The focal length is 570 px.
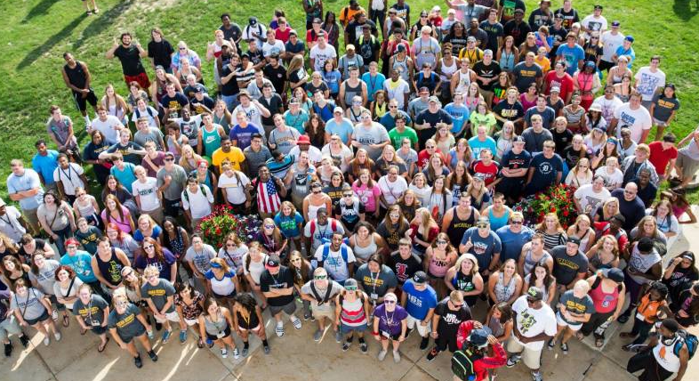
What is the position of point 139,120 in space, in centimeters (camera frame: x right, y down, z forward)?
(-402, -133, 1081)

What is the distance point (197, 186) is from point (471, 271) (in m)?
4.69

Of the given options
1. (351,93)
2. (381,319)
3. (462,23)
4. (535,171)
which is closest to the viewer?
(381,319)

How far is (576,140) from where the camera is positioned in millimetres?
9959

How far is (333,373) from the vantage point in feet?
28.1

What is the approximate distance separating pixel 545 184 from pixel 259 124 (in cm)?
555

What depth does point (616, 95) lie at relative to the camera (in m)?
11.9

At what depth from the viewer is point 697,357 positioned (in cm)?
849

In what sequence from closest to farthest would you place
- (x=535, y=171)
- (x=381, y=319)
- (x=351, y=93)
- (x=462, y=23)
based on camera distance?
(x=381, y=319)
(x=535, y=171)
(x=351, y=93)
(x=462, y=23)

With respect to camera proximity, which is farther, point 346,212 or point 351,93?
point 351,93

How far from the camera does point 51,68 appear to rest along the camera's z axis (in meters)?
15.6

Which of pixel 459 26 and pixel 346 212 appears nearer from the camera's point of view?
pixel 346 212

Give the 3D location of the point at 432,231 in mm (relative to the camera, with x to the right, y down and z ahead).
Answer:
(1295, 645, 8926)

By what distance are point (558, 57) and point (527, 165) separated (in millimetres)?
3863

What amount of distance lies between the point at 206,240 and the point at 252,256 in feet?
3.34

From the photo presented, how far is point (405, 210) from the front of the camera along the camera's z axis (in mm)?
9153

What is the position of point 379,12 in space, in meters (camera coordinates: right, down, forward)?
(0.81, -4.82, 15.52)

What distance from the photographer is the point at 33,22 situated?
17.3 meters

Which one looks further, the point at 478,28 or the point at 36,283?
the point at 478,28

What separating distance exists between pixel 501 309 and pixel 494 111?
4907mm

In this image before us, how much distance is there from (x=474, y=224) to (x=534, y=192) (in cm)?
166

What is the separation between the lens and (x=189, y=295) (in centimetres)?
816

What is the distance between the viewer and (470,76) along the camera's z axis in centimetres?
1211
